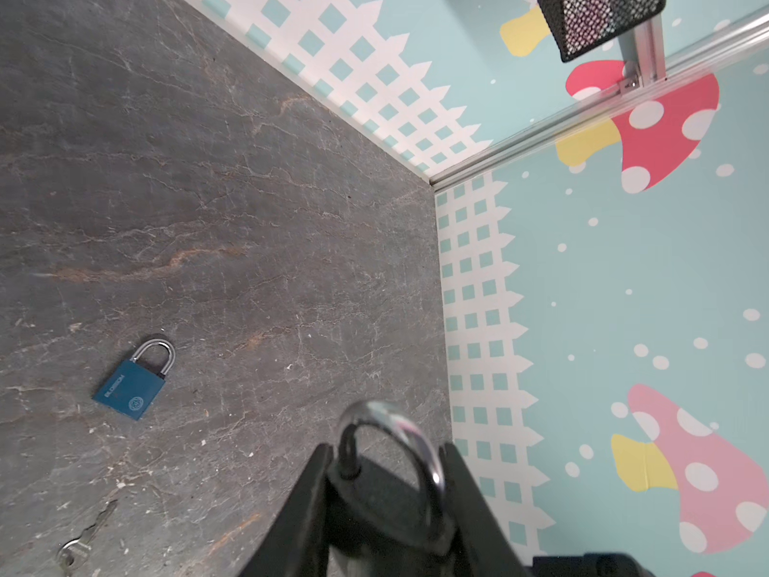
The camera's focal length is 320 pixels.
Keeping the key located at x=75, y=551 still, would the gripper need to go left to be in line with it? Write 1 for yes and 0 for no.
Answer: 1
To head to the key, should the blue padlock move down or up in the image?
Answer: down
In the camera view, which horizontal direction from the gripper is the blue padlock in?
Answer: left
